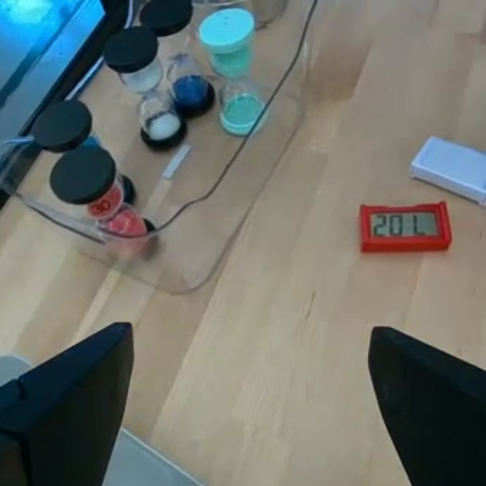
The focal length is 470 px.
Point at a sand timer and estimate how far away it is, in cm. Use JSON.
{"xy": [130, 52], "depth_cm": 36.8}
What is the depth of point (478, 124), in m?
0.389
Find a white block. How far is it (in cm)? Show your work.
Pixel: (452, 166)
Edge pixels: (449, 190), (467, 147)
Apparent size = √((467 − 449)² + (190 − 147)²) = 47 px
Physical size ≈ 3.8 cm
Distance from the camera = focal length × physical size ÷ apparent size = 470 × 3.8 ÷ 47 = 38.0 cm
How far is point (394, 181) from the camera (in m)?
0.381
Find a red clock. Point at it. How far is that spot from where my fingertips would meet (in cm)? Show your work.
Where the fingertips would meet: at (248, 345), depth ≈ 11.0 cm
Red clock: at (400, 229), depth ≈ 34.7 cm
Ahead = object depth − fingertip depth = 34.7 − 11.0 = 23.7 cm
Right of the fingertips ≈ 13.5 cm
Down from the fingertips ≈ -4.5 cm
Distance = √(ahead² + right² + down²) = √(23.7² + 13.5² + (-4.5)²) = 27.6 cm
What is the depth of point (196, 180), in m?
0.425
